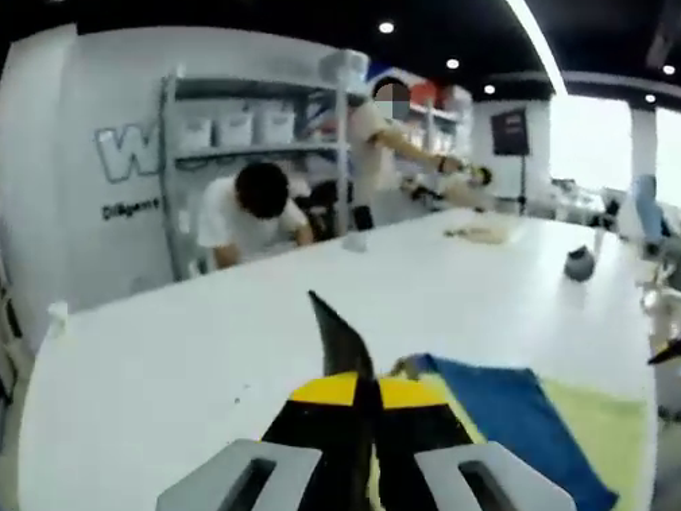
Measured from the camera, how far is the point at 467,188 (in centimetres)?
294.0

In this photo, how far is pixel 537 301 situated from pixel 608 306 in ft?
0.767

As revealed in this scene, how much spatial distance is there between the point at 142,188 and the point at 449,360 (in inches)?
106.45

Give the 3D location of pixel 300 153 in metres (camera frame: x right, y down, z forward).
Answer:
(-0.426, -1.040, 2.778)

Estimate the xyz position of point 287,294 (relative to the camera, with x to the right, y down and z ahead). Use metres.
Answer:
(-0.142, 0.104, 0.755)

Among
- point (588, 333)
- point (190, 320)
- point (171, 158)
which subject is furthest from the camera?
point (171, 158)

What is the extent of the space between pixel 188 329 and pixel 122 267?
2.179 m

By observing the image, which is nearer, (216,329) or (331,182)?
(216,329)

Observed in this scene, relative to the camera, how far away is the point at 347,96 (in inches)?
97.52

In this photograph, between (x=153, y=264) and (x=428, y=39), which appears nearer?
(x=153, y=264)

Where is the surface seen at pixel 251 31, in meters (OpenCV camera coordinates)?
(-0.993, -2.308, 2.205)

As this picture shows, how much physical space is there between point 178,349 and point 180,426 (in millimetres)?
217

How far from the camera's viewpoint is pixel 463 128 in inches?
166.21

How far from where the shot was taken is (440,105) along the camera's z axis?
4.058 metres

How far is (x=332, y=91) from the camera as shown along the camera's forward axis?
2.401 m

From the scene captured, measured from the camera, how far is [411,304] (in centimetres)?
67.2

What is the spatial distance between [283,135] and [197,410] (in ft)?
7.540

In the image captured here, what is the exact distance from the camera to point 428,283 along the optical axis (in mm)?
778

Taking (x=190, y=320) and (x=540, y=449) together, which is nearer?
(x=540, y=449)

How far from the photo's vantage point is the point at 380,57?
3.177 meters

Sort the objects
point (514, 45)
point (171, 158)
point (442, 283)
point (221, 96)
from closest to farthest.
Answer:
point (442, 283) → point (171, 158) → point (221, 96) → point (514, 45)

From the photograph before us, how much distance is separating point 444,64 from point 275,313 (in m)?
4.622

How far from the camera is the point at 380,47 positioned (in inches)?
120.27
